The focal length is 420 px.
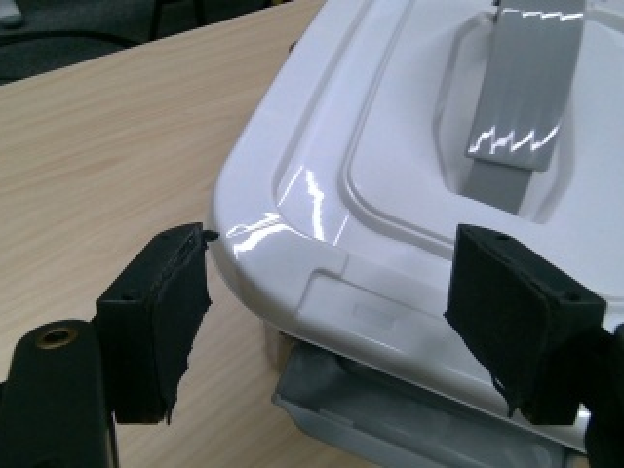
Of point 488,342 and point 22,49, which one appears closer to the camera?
point 488,342

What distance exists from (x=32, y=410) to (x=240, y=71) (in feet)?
1.17

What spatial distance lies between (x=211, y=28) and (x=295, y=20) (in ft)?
0.28

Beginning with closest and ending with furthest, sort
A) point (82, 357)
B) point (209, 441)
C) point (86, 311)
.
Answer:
point (82, 357)
point (209, 441)
point (86, 311)

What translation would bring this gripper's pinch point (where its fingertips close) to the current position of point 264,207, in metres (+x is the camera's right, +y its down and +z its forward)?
(-0.020, -0.016, 0.020)

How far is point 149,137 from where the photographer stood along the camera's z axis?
308mm

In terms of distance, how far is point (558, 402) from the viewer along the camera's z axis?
72 mm

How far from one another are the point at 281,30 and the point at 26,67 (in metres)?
1.21

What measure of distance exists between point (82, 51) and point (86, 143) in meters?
1.26

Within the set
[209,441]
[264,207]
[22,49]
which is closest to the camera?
[264,207]

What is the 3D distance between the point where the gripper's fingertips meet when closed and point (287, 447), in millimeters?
138

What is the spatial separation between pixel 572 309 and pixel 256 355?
18.7 cm

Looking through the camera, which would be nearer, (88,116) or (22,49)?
(88,116)

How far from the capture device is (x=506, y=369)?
8.0cm

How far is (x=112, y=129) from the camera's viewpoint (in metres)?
0.31

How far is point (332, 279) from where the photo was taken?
0.12m

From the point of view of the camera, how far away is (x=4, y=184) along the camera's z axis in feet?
0.88

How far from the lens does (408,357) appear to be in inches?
4.12

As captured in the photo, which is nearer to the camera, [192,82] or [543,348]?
[543,348]

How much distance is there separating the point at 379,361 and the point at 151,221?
20.6 centimetres

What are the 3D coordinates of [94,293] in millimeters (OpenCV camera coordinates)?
(-125, 34, 237)

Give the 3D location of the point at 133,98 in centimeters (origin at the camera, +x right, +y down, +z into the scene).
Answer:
(-14.1, -10.7, 32.8)

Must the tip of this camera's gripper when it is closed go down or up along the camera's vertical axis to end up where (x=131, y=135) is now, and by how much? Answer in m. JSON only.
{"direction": "up", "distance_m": 0.080}

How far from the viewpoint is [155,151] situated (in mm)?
302

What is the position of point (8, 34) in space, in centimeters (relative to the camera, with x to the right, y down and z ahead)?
(-96.8, -63.9, 130.0)

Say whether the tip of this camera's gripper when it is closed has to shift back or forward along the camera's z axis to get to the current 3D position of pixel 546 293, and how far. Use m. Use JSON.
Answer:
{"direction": "back", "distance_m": 0.043}

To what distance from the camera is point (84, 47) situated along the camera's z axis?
1.31 metres
